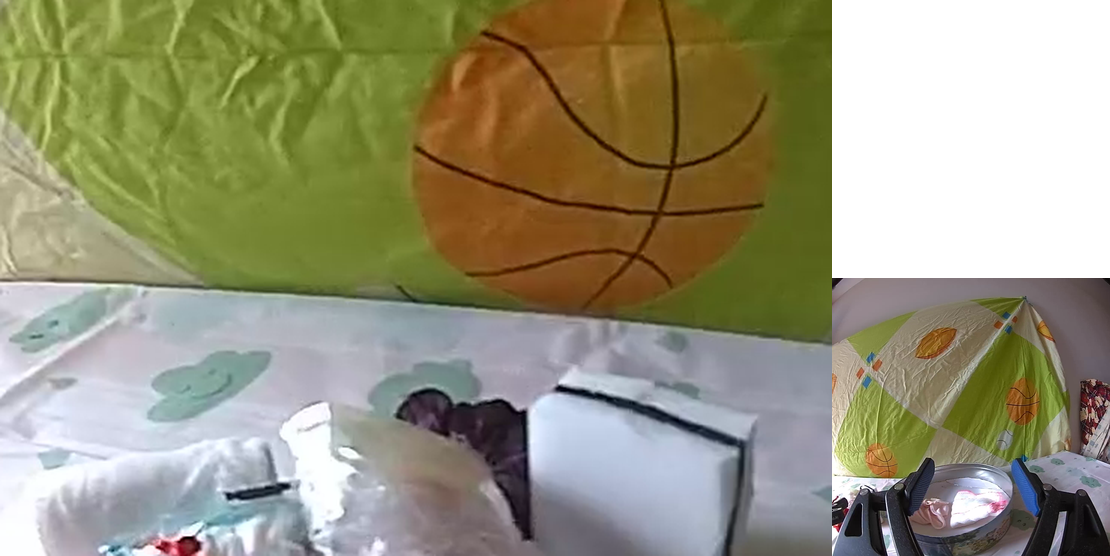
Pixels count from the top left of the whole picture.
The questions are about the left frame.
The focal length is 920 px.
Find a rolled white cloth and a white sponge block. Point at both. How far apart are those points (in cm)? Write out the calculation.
Rolled white cloth: pixel (143, 511), depth ≈ 26.1 cm
White sponge block: pixel (646, 488), depth ≈ 23.3 cm
Offset in the image plane ≈ 14.3 cm
Depth offset = 26.1 - 23.3 = 2.8 cm
Straight-line distance = sqrt(offset in the image plane^2 + depth offset^2) = sqrt(14.3^2 + 2.8^2) = 14.6 cm
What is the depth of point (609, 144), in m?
0.355
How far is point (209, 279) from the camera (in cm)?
45.7
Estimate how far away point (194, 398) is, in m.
0.376
